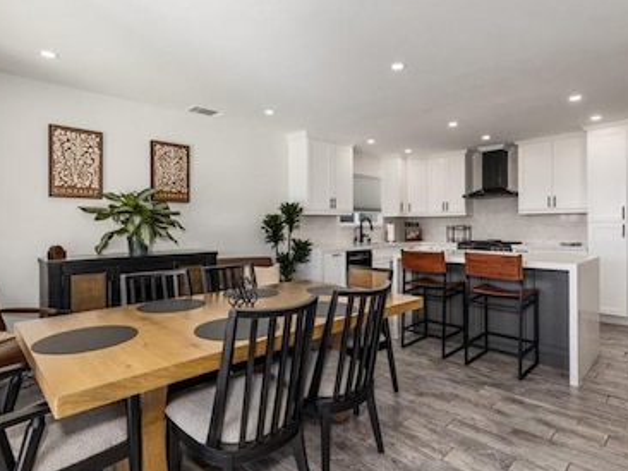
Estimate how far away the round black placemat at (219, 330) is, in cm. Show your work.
Edges: (194, 329), (267, 329)
True size ≈ 32.6 cm
Size in the image = 267 - 194 = 73 px
Focal length ≈ 410 px
Distance = focal length * true size / size in the image = 410 * 32.6 / 73 = 183.1 cm
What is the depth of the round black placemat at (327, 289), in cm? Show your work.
Edges: (307, 287), (343, 289)
True size ≈ 25.7 cm
Size in the image = sqrt((343 - 307)^2 + (289 - 287)^2) = 36 px
Distance = focal length * true size / size in the image = 410 * 25.7 / 36 = 292.7 cm
